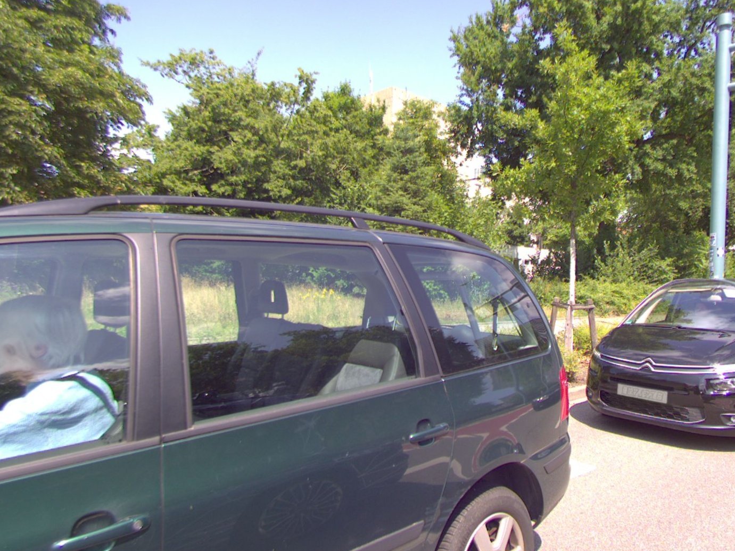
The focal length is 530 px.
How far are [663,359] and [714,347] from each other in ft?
1.58

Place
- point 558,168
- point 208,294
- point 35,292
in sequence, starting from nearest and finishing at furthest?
point 35,292 → point 208,294 → point 558,168

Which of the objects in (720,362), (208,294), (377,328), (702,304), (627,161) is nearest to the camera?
(208,294)

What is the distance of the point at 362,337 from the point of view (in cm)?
351

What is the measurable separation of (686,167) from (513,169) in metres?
17.9

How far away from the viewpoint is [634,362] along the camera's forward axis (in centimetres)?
516

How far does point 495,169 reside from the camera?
8.53 m

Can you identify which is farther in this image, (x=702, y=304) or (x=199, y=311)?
(x=702, y=304)

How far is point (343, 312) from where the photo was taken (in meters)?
2.14

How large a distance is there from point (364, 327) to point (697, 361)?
132 inches

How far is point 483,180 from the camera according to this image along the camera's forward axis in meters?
9.04

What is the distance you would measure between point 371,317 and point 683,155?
24.3 m

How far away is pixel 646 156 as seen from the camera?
22770 mm

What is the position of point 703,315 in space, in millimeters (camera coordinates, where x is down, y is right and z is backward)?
(504, 4374, -6671)

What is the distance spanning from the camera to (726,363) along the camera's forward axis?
460 cm

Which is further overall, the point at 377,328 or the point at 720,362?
the point at 720,362

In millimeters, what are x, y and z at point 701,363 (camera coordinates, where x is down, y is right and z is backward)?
(790, 3099, -4754)

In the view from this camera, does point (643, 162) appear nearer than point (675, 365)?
No

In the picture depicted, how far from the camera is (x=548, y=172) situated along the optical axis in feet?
28.3

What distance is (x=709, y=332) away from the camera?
5034mm

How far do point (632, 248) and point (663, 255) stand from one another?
3004mm

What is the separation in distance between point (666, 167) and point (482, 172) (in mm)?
17505

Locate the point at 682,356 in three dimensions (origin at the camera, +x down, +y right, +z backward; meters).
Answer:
(0.73, 2.97, -4.84)
